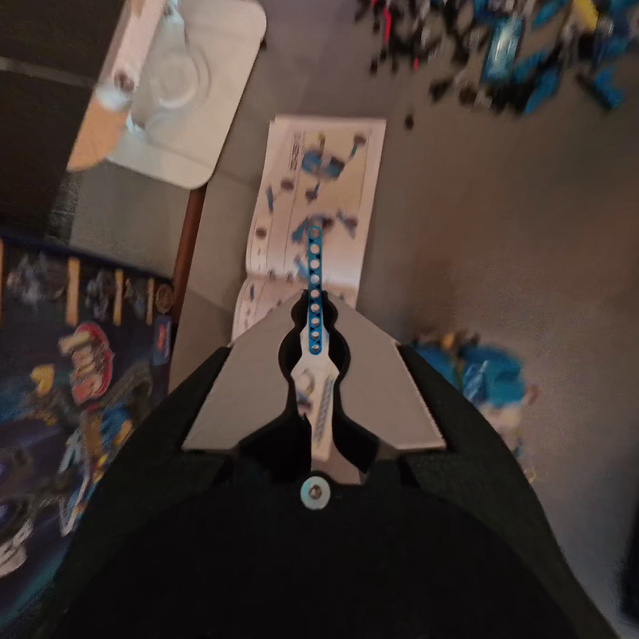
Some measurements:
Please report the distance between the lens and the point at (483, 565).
43 millimeters
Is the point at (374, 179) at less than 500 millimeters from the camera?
yes
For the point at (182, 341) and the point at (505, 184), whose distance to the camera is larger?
the point at (182, 341)
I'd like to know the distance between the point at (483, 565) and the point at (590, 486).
339 millimeters
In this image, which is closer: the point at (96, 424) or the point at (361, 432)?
the point at (361, 432)
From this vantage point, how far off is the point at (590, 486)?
256 millimeters
